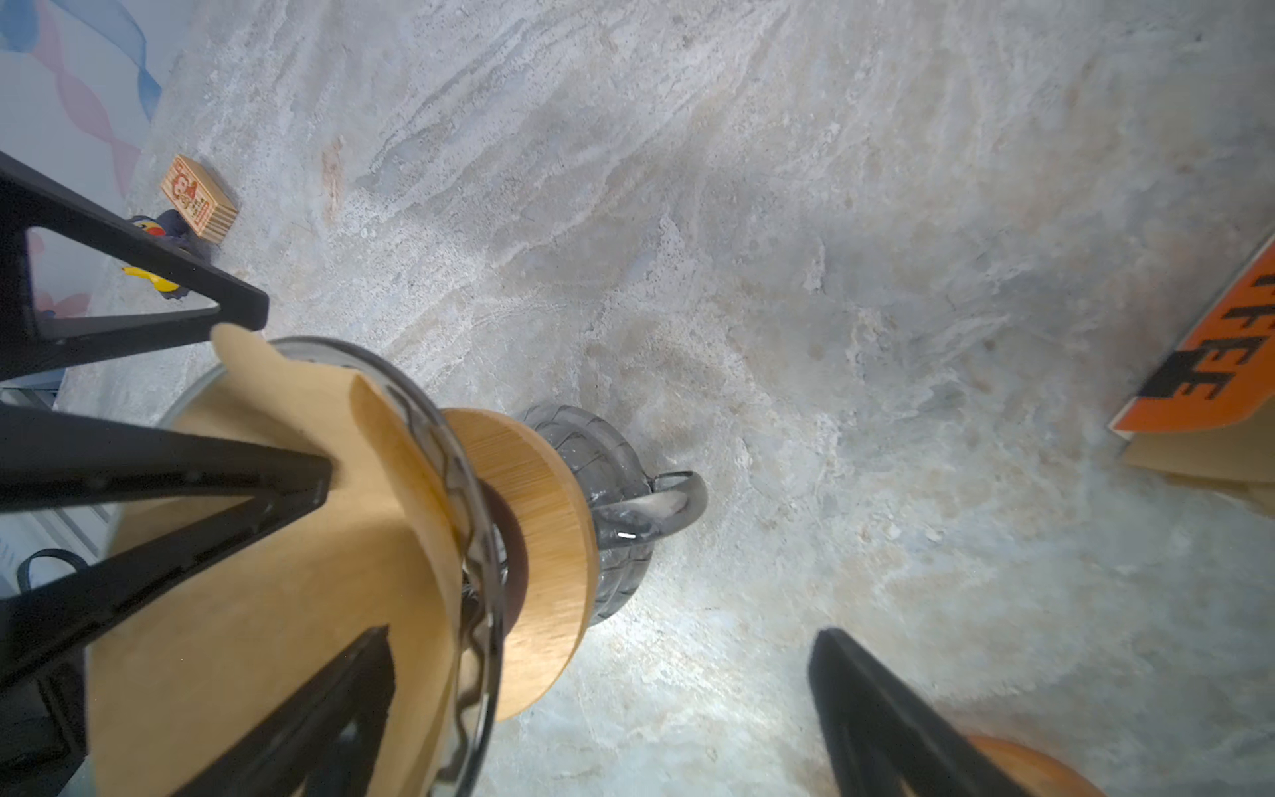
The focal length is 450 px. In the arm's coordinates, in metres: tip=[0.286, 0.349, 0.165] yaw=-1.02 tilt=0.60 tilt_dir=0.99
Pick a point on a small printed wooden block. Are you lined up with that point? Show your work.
Small printed wooden block: at (192, 192)
Going straight down, the gripper lands at: (680, 517)
Gap right in the picture ≈ -0.351 m
Gap up in the picture ≈ 0.212 m
Picture right, in the arm's axes = (cos(yaw), sin(yaw)) = (cos(-1.02), sin(-1.02)) = (0.523, -0.852)
Picture up, in the arm's axes = (-sin(yaw), cos(yaw)) = (0.852, 0.523)
Move = gap right × picture right + gap up × picture up = -0.351 × (0.523, -0.852) + 0.212 × (0.852, 0.523) = (-0.003, 0.410) m
Target = tip + move = (0.286, 0.349) + (-0.003, 0.410) = (0.283, 0.759) m
Distance to move = √((-0.003)² + 0.410²) = 0.410 m
Lined up (within 0.02 m)? 0.410 ≥ 0.02, so no
